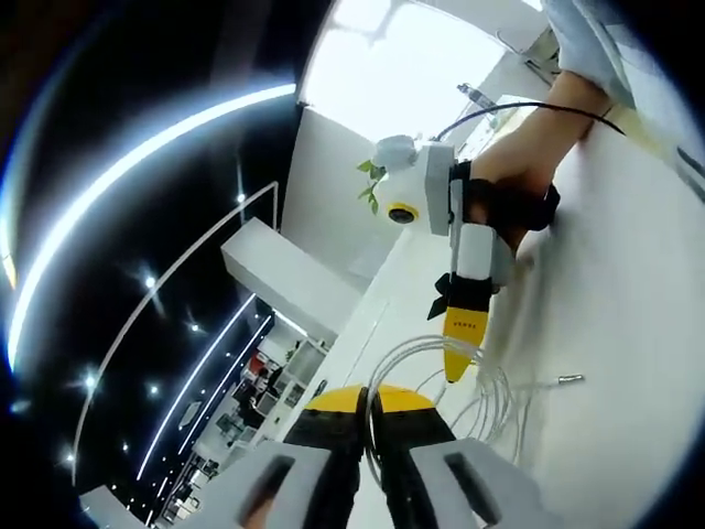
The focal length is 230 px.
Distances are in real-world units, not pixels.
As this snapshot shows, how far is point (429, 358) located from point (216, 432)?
5.72m

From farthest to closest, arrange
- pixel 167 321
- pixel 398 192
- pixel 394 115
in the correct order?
pixel 167 321, pixel 394 115, pixel 398 192

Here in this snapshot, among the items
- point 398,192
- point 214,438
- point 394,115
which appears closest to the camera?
point 398,192

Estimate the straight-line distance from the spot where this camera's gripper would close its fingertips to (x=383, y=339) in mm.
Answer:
385

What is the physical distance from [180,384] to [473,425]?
17.923ft

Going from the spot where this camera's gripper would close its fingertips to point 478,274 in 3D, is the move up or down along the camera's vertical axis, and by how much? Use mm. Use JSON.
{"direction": "up", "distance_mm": 52}

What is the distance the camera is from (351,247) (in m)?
3.40

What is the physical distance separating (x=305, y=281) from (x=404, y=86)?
244.5 centimetres

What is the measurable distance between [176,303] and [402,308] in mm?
3516

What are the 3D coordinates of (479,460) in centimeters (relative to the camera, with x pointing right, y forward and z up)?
(3.2, 4.3, -5.0)

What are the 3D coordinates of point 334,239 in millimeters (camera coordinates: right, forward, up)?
(-432, 3466, 567)

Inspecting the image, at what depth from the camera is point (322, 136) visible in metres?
2.33

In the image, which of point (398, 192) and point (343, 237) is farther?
point (343, 237)

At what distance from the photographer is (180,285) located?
8.244ft

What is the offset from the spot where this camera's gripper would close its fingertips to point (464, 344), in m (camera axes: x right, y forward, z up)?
(0.063, 0.002, 0.010)

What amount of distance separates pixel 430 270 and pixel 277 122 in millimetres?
2757

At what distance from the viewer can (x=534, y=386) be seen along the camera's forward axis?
11.1 centimetres

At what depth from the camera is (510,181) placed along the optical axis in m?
0.14

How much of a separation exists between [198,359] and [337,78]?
5.22 meters

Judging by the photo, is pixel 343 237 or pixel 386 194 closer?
pixel 386 194

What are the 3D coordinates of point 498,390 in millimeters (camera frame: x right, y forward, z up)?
(100, 136, -84)

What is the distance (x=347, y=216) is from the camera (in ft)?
9.97

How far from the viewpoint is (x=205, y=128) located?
1.49 meters

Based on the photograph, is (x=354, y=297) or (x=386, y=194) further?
(x=354, y=297)

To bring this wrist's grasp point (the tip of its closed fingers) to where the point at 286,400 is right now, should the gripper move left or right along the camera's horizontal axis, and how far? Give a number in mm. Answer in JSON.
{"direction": "left", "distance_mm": 764}

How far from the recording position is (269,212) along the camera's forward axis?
3.38 meters

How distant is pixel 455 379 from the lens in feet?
0.44
